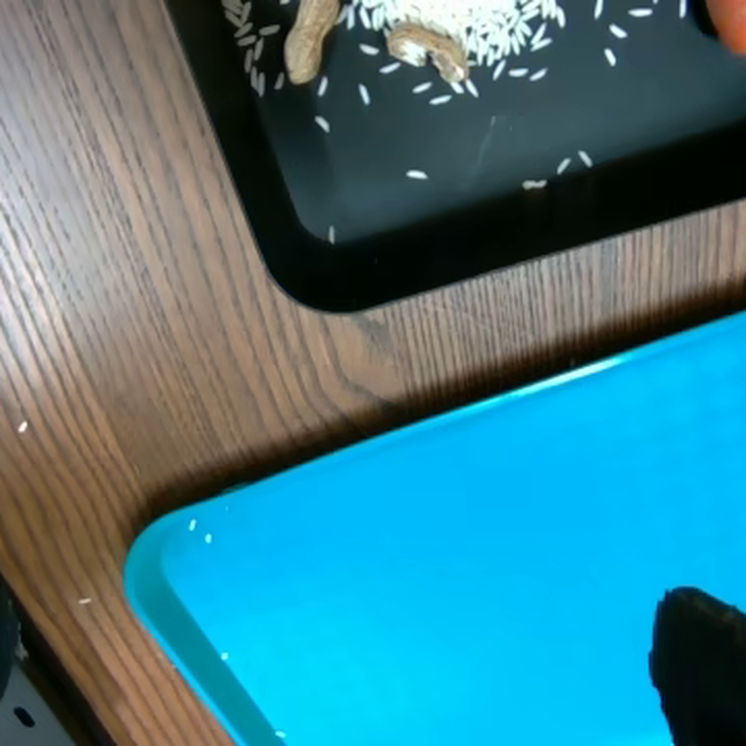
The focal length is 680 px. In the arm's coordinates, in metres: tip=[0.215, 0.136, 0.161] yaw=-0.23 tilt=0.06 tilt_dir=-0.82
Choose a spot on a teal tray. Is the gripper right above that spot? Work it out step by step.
Teal tray: pixel (400, 597)
Going straight down, the gripper lands at: (313, 256)
Gap right in the picture ≈ 0.042 m
Gap up in the picture ≈ -0.177 m
Picture right, in the arm's axes = (cos(yaw), sin(yaw)) = (cos(-0.23), sin(-0.23)) = (0.974, -0.228)
Picture up, in the arm's axes = (-sin(yaw), cos(yaw)) = (0.228, 0.974)
Move = gap right × picture right + gap up × picture up = 0.042 × (0.974, -0.228) + (-0.177) × (0.228, 0.974) = (0.001, -0.182) m
Target = tip + move = (0.215, 0.136) + (0.001, -0.182) = (0.216, -0.046) m
Length of the move = √(0.001² + (-0.182)²) = 0.182 m
Lined up (within 0.02 m)? 0.182 ≥ 0.02, so no
